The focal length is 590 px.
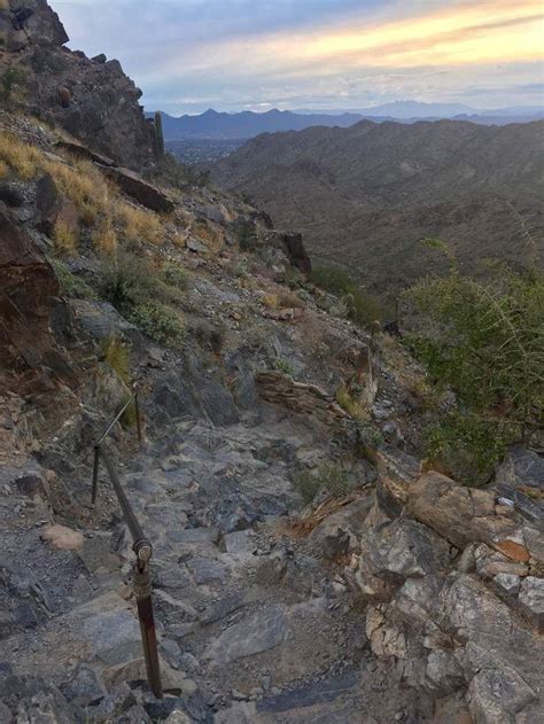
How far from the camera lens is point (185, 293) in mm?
10883

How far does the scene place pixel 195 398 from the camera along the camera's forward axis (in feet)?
29.3

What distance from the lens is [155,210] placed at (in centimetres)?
1532

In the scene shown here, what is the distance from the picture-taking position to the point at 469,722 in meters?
2.89

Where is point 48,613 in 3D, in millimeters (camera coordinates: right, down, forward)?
(-1494, 1682, 3975)

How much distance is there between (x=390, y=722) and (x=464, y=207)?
70948 millimetres

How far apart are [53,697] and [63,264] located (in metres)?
7.28

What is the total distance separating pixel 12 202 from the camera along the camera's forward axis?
9.86m

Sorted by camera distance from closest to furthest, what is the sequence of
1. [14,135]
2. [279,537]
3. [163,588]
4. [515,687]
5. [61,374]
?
[515,687], [163,588], [279,537], [61,374], [14,135]

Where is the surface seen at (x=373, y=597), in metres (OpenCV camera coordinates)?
(0.68, 1.57, 3.96)

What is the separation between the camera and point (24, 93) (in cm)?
2077

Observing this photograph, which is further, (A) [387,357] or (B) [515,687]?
(A) [387,357]

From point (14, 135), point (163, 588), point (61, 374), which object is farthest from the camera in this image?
point (14, 135)

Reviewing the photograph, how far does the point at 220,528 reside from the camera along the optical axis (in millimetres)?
6215

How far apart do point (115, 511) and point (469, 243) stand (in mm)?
56934

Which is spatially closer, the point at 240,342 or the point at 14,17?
the point at 240,342

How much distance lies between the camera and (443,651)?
10.6 feet

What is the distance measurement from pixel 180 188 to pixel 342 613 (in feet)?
71.5

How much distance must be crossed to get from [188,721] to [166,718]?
11cm

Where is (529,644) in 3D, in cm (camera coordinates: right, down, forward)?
(133, 146, 308)

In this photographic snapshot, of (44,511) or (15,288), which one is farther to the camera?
(15,288)

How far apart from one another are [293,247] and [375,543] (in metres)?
18.5

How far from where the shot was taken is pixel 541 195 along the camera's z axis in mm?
71500
